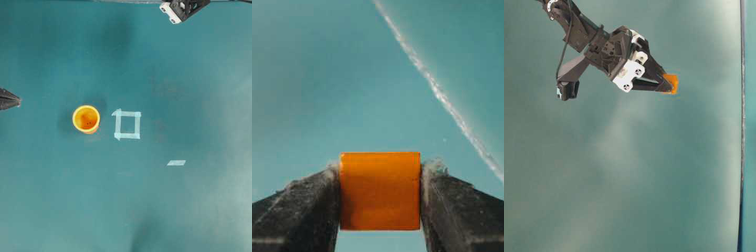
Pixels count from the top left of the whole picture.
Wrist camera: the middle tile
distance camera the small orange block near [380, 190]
approx. 14.2 cm
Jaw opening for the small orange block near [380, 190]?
approx. 2.2 cm
